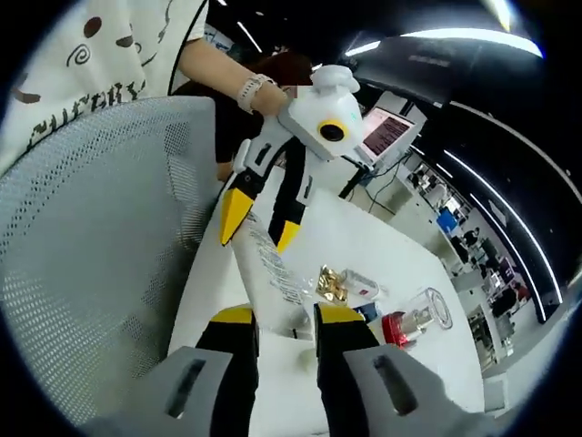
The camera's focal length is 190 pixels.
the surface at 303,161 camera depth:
203 millimetres.
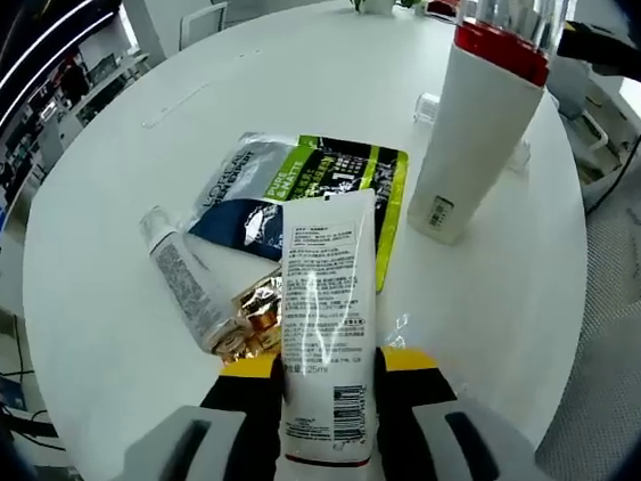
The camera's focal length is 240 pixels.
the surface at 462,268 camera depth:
138 millimetres.
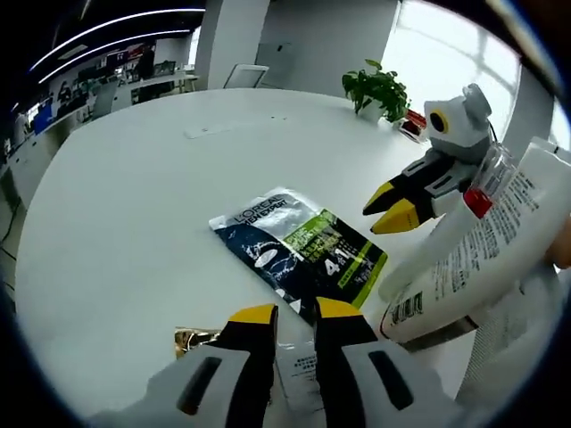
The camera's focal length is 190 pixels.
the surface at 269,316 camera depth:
86 millimetres.
